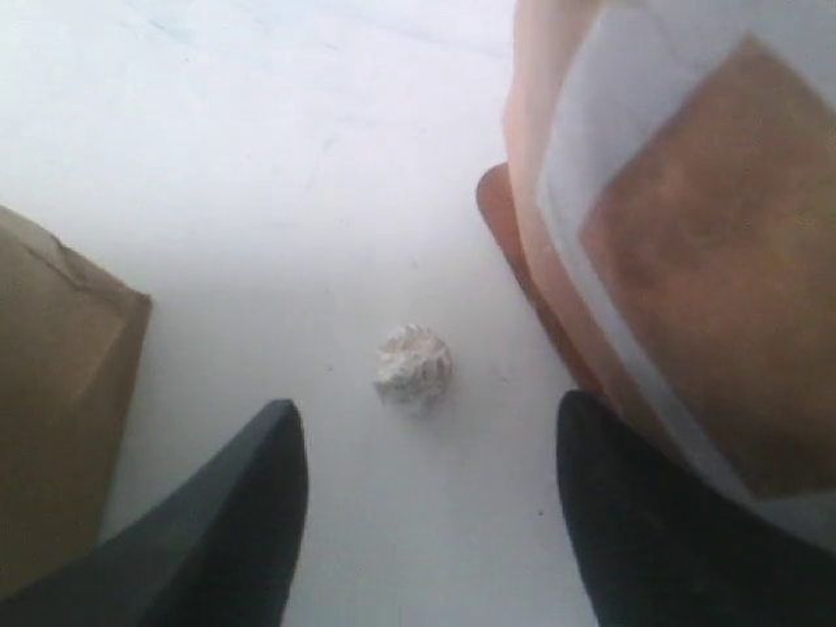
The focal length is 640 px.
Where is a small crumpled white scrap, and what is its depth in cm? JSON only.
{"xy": [413, 366], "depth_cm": 14.9}
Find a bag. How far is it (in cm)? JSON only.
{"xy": [51, 392], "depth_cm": 14.1}
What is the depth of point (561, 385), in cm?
14.4
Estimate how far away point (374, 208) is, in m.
0.165
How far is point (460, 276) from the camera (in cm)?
15.6
